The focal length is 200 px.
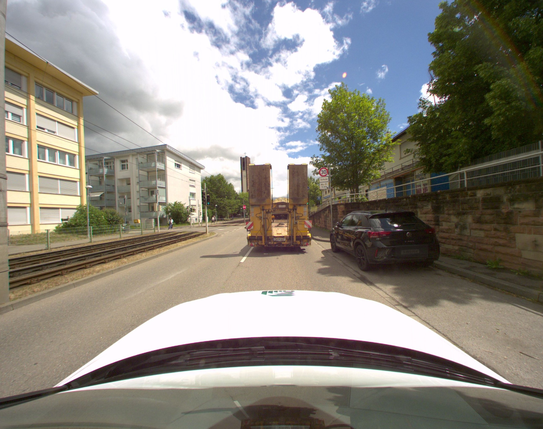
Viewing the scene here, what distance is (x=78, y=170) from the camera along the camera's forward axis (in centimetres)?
2018

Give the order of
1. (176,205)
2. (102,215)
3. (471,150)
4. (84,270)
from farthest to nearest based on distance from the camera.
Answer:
(176,205), (102,215), (471,150), (84,270)

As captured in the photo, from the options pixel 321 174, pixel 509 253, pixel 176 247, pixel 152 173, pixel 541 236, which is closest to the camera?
pixel 541 236

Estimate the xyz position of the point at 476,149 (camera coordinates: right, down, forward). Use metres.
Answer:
(7.55, -2.37, 7.62)

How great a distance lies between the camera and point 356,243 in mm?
5738

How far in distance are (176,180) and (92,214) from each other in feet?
71.6

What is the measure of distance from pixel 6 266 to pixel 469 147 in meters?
13.8

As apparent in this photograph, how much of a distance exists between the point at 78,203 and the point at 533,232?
95.9 ft

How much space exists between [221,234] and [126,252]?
7.80 m

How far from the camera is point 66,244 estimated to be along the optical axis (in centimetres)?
1212

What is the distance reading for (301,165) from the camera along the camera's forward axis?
7720 mm

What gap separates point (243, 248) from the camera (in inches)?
354

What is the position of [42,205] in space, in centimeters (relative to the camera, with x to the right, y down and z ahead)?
(-1975, -65, 1725)

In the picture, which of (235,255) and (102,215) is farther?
(102,215)

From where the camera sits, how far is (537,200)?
3.70 m

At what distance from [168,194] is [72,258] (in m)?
29.2

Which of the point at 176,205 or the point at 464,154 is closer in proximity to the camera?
the point at 464,154

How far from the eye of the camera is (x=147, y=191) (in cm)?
3635

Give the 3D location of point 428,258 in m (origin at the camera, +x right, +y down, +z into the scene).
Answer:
(3.60, 1.04, 4.77)

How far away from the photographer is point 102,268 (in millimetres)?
6497

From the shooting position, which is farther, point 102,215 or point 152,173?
point 152,173

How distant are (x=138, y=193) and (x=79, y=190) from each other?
18109 millimetres

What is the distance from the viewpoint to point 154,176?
36416 millimetres
